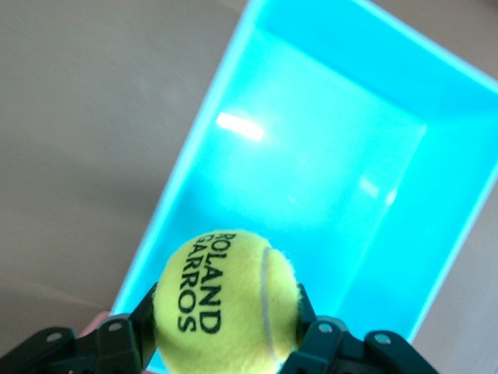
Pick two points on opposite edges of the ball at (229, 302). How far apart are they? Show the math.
Physical span ≈ 6.1 cm
Edge pixels: (153, 302), (298, 302)
Apparent span = 298 - 153 = 145 px
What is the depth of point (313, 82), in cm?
31.5
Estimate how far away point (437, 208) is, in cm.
29.0
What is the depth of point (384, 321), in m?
0.295
